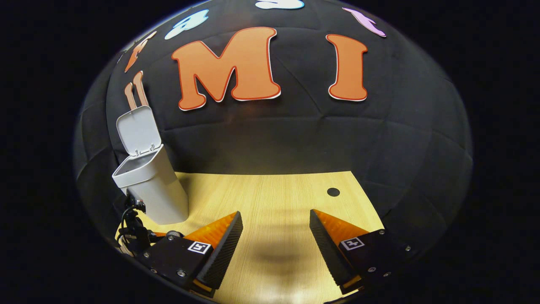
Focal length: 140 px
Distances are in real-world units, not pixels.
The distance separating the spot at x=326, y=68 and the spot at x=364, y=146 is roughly 16 inches.
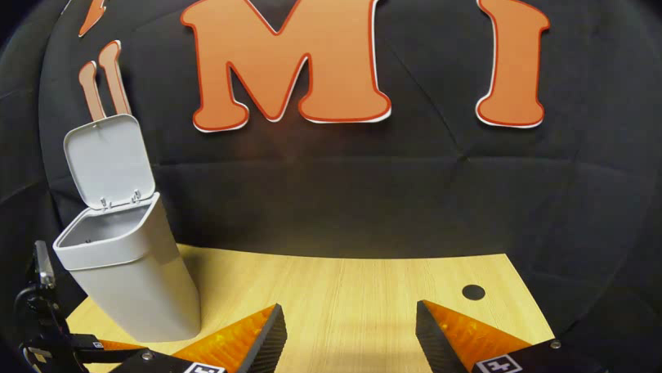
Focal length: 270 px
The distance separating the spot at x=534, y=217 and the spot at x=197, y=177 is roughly 32 inches.
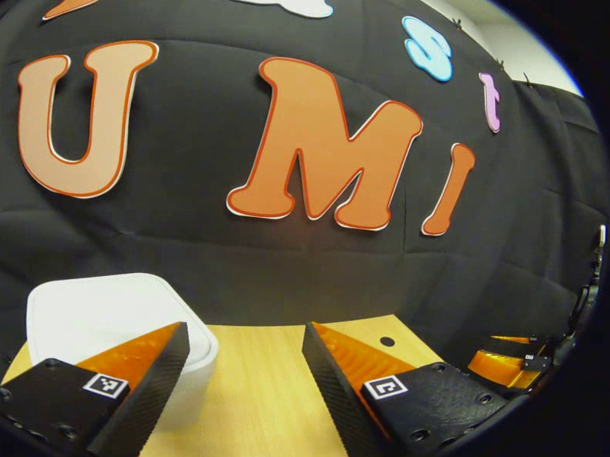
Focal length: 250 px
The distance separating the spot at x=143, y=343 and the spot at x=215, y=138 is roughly 13 inches.
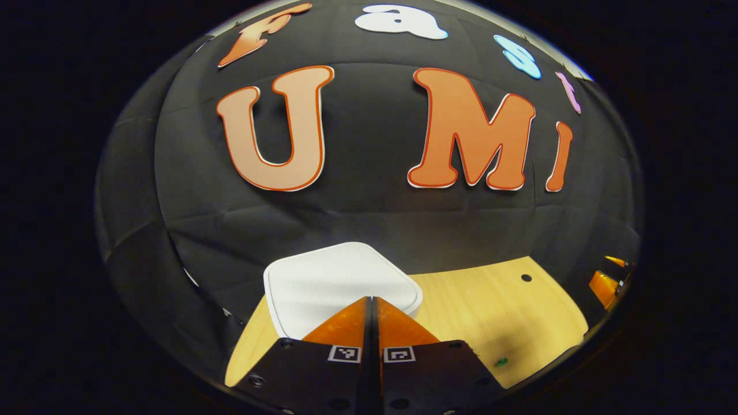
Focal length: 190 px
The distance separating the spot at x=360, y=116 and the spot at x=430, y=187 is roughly 9 inches.
